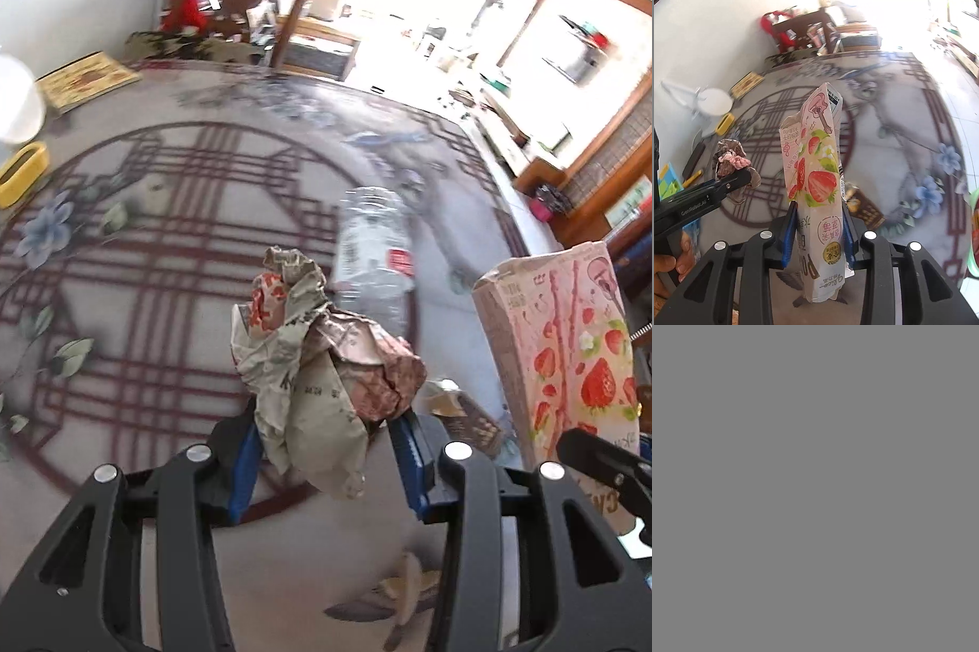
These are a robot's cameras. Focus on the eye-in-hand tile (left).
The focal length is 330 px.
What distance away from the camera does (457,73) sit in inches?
122.60

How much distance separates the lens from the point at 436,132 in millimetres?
499

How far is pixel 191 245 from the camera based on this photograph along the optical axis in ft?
0.849

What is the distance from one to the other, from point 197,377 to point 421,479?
185 mm

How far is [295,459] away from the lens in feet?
0.293

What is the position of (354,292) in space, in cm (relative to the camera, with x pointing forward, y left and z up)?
(24.2, -2.1, 2.5)

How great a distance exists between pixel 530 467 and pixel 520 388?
0.043 meters

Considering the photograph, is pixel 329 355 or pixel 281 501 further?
pixel 281 501

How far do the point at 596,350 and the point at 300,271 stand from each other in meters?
0.139

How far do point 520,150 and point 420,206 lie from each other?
2.621 m

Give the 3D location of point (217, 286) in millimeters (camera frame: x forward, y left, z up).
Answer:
(250, 87, 31)

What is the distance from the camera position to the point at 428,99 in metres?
2.500

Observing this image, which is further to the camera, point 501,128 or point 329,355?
point 501,128

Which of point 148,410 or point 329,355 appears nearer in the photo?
point 329,355

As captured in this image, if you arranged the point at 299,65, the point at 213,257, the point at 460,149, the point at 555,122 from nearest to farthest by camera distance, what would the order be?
the point at 213,257 → the point at 460,149 → the point at 299,65 → the point at 555,122

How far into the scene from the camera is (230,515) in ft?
0.205

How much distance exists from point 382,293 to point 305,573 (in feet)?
0.697

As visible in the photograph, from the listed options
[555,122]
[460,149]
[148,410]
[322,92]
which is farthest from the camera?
[555,122]

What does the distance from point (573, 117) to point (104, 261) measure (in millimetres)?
3257

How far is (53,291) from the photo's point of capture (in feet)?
0.660

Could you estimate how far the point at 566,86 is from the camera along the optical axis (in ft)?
5.635

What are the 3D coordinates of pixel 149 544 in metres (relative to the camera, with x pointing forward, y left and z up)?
(0.156, 0.116, -0.145)

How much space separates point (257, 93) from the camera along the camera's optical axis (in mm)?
398
